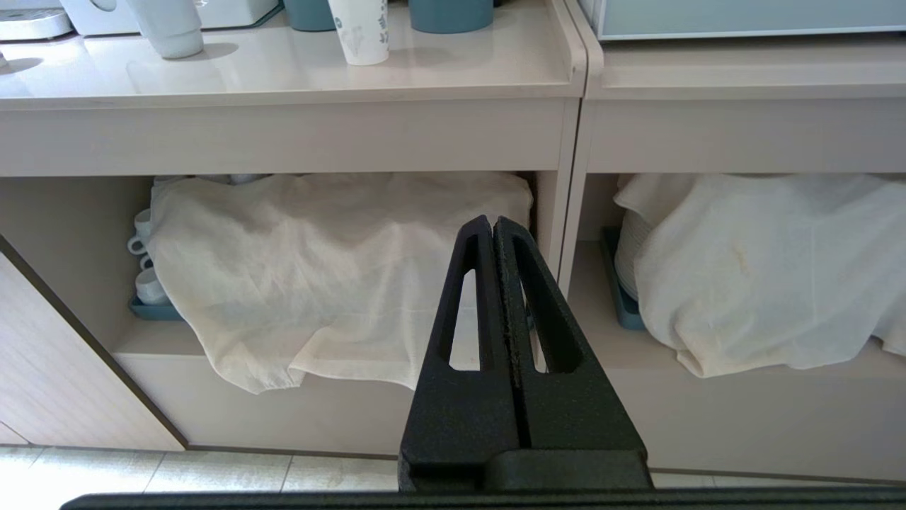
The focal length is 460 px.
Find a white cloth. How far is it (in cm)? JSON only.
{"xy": [303, 259], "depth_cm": 79.6}
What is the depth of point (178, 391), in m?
0.938
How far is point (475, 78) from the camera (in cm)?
49.4
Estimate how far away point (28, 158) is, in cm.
58.5
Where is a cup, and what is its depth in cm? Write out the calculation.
Position in the image: (357, 25)
Edges: (338, 33), (388, 31)
Size in pixels = sqrt((388 - 338)^2 + (33 - 31)^2) = 50 px
Physical size: about 5.7 cm
Depth = focal length * physical size / size in pixels = 460 * 5.7 / 50 = 52.4 cm
